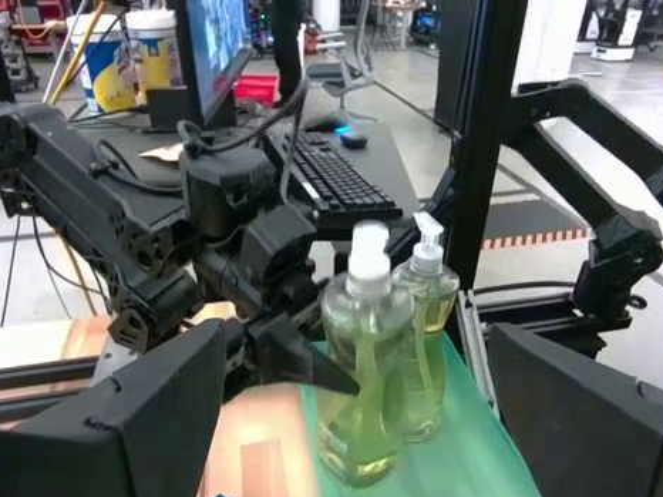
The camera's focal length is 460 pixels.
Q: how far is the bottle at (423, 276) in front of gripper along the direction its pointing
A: 276 millimeters ahead.
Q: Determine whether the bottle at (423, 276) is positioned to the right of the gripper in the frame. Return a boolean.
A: true
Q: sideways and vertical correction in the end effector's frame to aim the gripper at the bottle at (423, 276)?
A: The gripper should go 77 millimeters to the right and 95 millimeters down.
